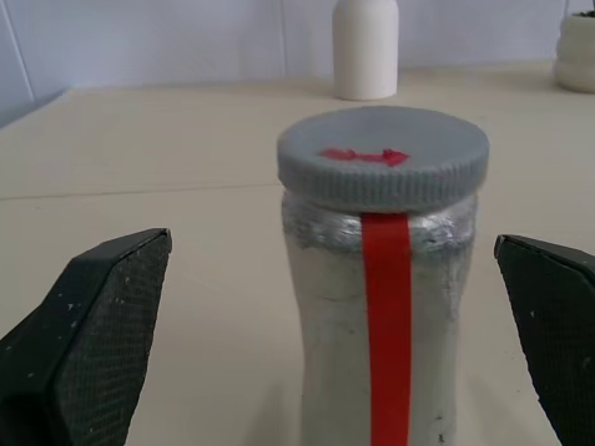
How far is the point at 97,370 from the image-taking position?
0.220 ft

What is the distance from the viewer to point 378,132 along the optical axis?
0.11 meters

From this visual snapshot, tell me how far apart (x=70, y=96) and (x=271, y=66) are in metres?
0.29

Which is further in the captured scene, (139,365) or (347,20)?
(347,20)

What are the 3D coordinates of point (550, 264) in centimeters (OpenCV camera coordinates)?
(4.3, 0.7, 8.2)

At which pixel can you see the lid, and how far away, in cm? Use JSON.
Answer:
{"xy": [383, 148], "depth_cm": 9.8}

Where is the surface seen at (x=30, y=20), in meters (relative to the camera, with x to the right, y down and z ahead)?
(-0.405, -0.308, 0.738)

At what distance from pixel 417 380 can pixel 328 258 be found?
0.04 meters

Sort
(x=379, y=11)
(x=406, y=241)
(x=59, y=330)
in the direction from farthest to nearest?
(x=379, y=11)
(x=406, y=241)
(x=59, y=330)

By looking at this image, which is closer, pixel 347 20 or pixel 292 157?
pixel 292 157

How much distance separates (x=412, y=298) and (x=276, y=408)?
91 mm

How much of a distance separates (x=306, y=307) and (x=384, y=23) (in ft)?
1.66

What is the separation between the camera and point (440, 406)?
0.12m

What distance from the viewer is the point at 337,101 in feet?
1.89

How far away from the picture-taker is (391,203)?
0.294 ft

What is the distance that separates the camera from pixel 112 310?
7.2 cm

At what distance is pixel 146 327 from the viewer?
0.288ft

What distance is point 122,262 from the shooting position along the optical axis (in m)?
0.08
